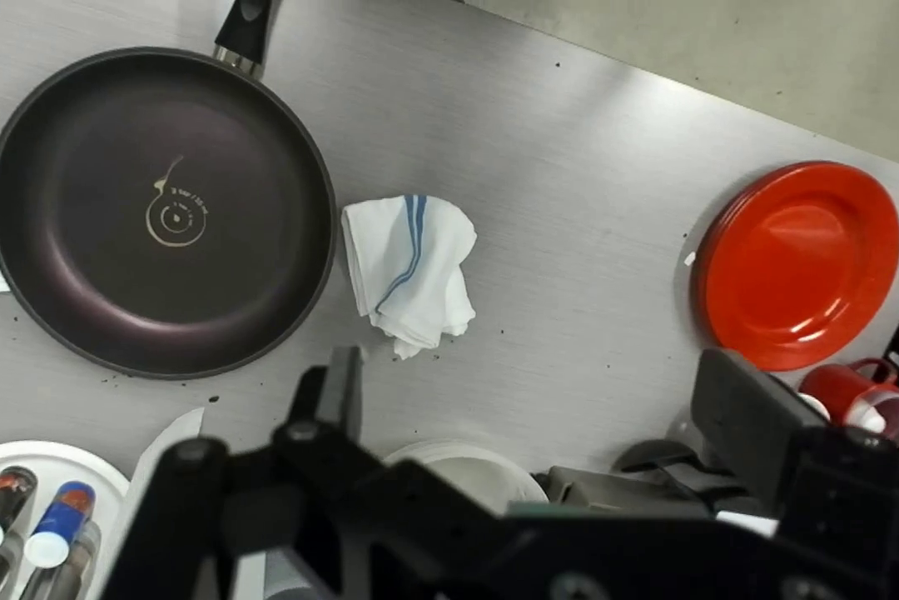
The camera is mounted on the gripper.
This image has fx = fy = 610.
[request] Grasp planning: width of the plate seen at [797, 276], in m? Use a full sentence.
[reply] In reality, the plate seen at [797, 276] is 0.25 metres wide.
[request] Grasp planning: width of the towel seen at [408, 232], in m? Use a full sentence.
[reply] In reality, the towel seen at [408, 232] is 0.12 metres wide.
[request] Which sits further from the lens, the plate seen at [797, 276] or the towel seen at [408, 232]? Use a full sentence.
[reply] Between the plate seen at [797, 276] and the towel seen at [408, 232], the one that lies farther from the camera is the plate.
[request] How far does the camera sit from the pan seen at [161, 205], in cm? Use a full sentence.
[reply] The distance between the lens and the pan seen at [161, 205] is 61 centimetres.
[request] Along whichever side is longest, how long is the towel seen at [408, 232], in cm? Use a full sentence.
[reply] In the real world, the longest dimension of the towel seen at [408, 232] is about 16 centimetres.
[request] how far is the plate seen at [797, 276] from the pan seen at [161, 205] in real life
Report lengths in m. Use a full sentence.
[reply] Measured in 3D, the distance from the pan seen at [161, 205] to the plate seen at [797, 276] is 0.74 metres.
